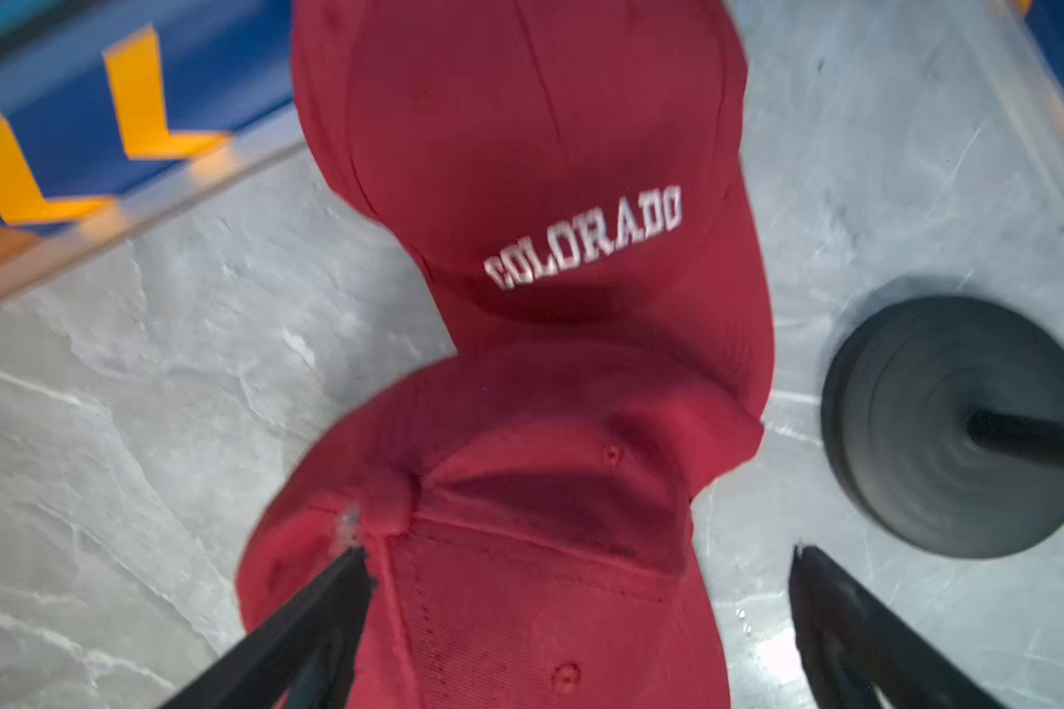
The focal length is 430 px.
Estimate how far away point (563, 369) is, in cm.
14.5
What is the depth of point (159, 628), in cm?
23.5
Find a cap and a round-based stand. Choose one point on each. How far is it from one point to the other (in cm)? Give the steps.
Cap: pixel (518, 473), depth: about 12.3 cm
Round-based stand: pixel (939, 359), depth: about 19.6 cm
Gap across the image: about 18.4 cm
Depth gap = 19.6 - 12.3 = 7.3 cm
Distance = sqrt(gap across the image^2 + depth gap^2) = sqrt(18.4^2 + 7.3^2) = 19.8 cm
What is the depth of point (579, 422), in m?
0.129
